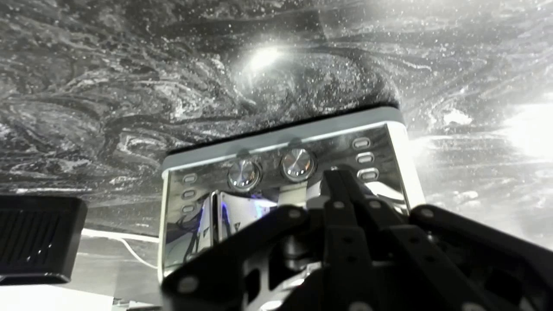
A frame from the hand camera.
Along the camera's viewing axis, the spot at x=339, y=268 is 0.085 m out.
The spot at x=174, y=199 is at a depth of 0.339 m.
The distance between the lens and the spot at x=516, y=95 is 0.337 m.
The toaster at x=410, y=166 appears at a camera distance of 0.293 m.
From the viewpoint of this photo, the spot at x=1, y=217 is 0.432 m away.
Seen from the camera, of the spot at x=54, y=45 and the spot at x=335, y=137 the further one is the spot at x=335, y=137.
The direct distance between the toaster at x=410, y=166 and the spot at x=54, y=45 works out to 0.308 m.
